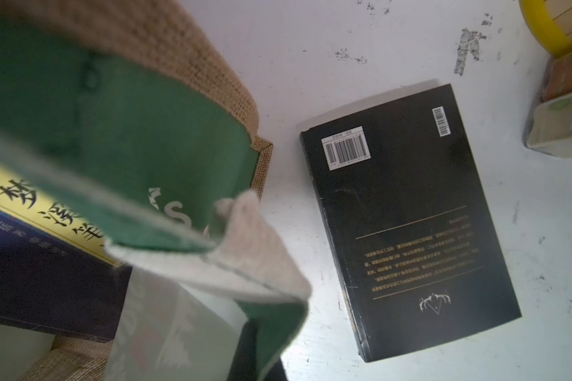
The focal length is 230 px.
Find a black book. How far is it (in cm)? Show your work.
Pixel: (410, 221)
Edges: (329, 244), (485, 196)
Span in pixels = √((485 − 329)² + (244 − 196)²) = 163 px
True span ≈ 14.7 cm
Distance from the camera = focal length × true span / span in pixels = 230 × 14.7 / 163 = 20.7 cm
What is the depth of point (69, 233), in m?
0.141
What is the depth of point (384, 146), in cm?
21.3
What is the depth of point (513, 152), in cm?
22.7
